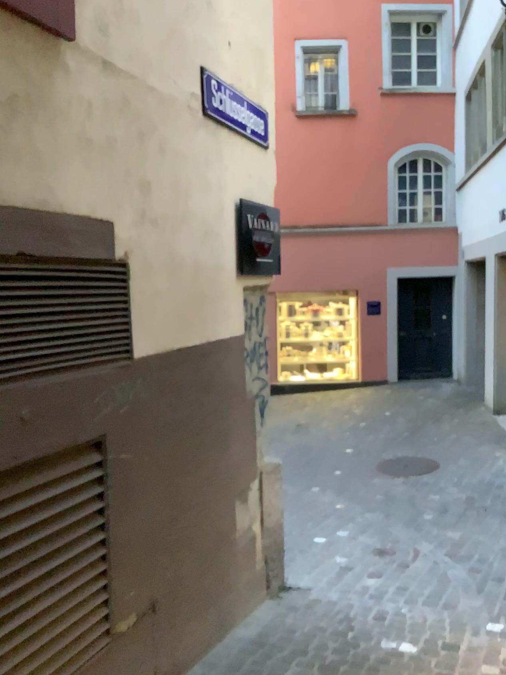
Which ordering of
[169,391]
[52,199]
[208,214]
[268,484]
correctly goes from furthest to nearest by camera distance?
[268,484] → [208,214] → [169,391] → [52,199]

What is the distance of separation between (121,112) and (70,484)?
1341mm

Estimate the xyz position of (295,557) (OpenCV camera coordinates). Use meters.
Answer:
(0.30, 1.53, 4.52)

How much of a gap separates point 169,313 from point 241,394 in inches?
39.3

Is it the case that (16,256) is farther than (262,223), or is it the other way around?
(262,223)

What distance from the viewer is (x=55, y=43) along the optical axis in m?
2.03

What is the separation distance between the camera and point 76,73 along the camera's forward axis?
2134 millimetres

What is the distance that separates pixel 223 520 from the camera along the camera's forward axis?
3311 mm

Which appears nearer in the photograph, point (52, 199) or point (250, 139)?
point (52, 199)

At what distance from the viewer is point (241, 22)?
3.47 meters

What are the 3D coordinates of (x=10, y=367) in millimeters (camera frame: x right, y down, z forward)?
(-705, 88, 1885)

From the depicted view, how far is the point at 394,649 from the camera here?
3201 millimetres

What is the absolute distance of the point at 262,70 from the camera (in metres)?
3.75

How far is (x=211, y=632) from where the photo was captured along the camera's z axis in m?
3.17

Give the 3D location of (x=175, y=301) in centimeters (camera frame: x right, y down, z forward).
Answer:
(-33, -15, 277)

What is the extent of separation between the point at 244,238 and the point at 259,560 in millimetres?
1873

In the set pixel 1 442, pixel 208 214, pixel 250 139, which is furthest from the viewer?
pixel 250 139

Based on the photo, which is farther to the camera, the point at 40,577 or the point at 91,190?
the point at 91,190

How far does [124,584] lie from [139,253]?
125cm

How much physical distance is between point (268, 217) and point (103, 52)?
1.60 metres

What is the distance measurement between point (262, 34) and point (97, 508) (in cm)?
285

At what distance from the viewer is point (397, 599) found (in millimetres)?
3856

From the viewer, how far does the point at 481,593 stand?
3968 mm
